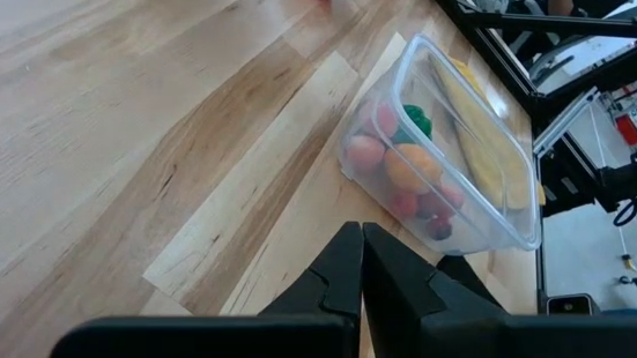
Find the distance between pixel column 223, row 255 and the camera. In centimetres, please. 21.8 centimetres
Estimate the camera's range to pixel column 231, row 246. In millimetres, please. 223 millimetres
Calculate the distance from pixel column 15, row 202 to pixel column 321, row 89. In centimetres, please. 23.3 centimetres
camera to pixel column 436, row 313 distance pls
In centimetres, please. 5.7 centimetres
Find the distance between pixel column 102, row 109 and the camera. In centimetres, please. 20.9 centimetres
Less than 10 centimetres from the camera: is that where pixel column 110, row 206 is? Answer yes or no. no
